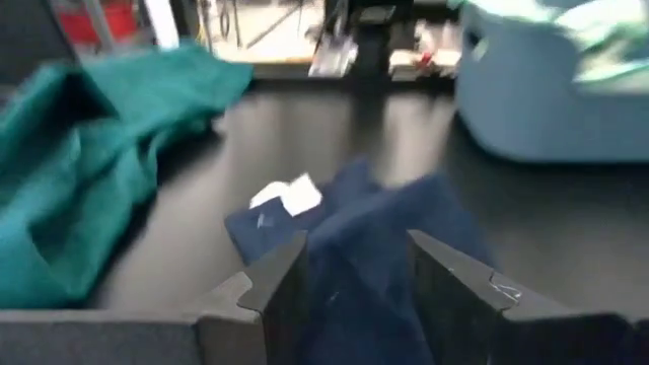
Please compute the straight-line distance between the spot at pixel (139, 185) and the spot at pixel (258, 265). In cm, please. Digits only.

22.6

The spot at pixel (258, 265) and the spot at pixel (288, 77): which of them is farther from the lens?

spot at pixel (288, 77)

Measure the straight-line distance from the spot at pixel (44, 306) to the spot at pixel (510, 298). In cm, please. Digits only.

23.1

How much more depth does the spot at pixel (139, 185) have than the spot at pixel (44, 306)? In cm, please. Digits only.

7.9

How far away does the spot at pixel (193, 279) sit from the point where this was shot? In cm, please. Digits only.

20.9

10 cm: is the spot at pixel (510, 298) farther than that from the camera? (yes/no)

No.

